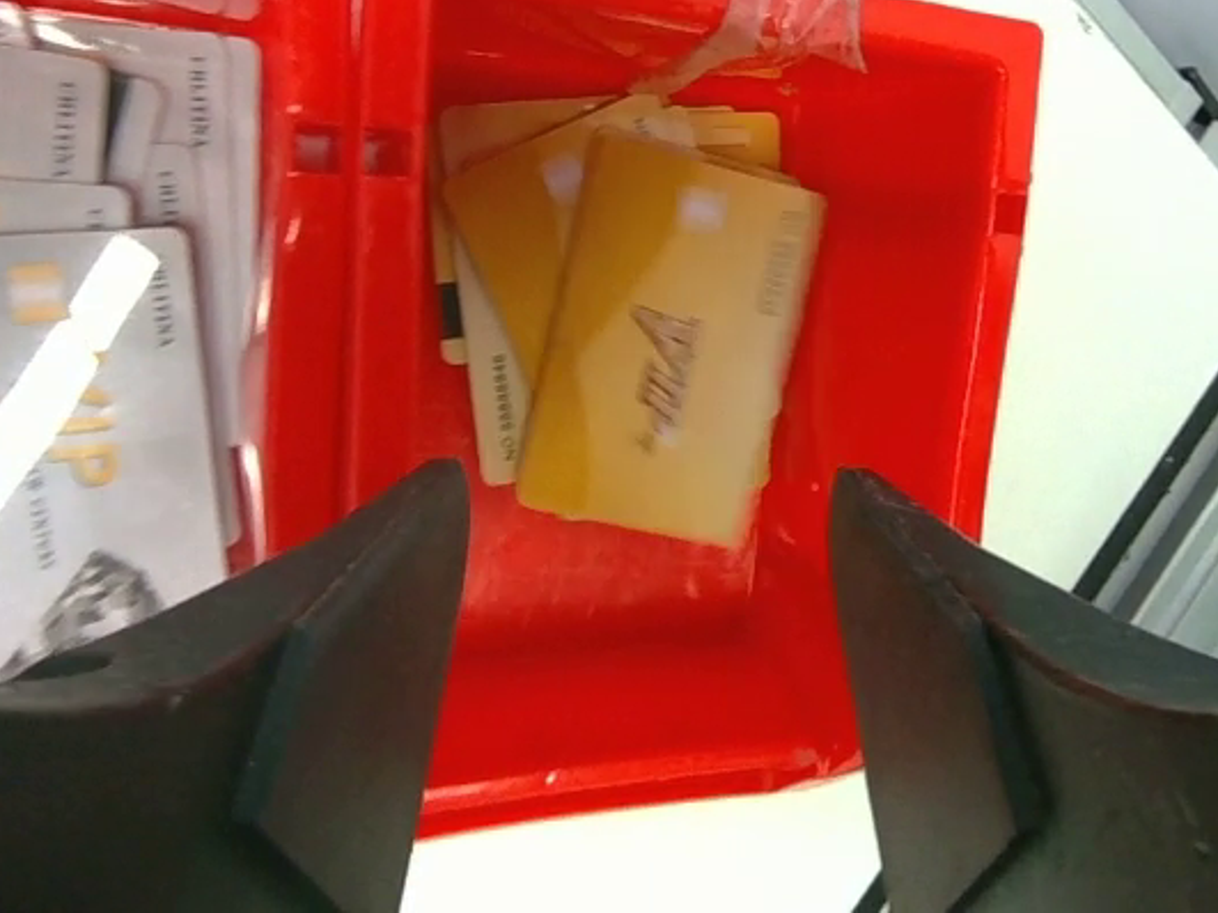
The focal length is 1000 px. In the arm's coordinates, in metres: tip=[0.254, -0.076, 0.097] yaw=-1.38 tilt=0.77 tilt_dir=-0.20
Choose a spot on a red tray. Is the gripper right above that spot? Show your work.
Red tray: at (647, 682)
Going straight down, the gripper lands at: (520, 379)
Error right in the image ≈ 0.029 m
Error up in the image ≈ -0.077 m
Image right, in the arm's axes = (cos(yaw), sin(yaw)) = (cos(-1.38), sin(-1.38)) = (0.190, -0.982)
Image up, in the arm's axes = (-sin(yaw), cos(yaw)) = (0.982, 0.190)
Move = error right × image right + error up × image up = 0.029 × (0.190, -0.982) + (-0.077) × (0.982, 0.190) = (-0.070, -0.043) m
Goal = tip + move = (0.254, -0.076) + (-0.070, -0.043) = (0.184, -0.119) m
Length of the move = √((-0.070)² + (-0.043)²) = 0.082 m
Lined up (within 0.02 m)? 0.082 ≥ 0.02, so no
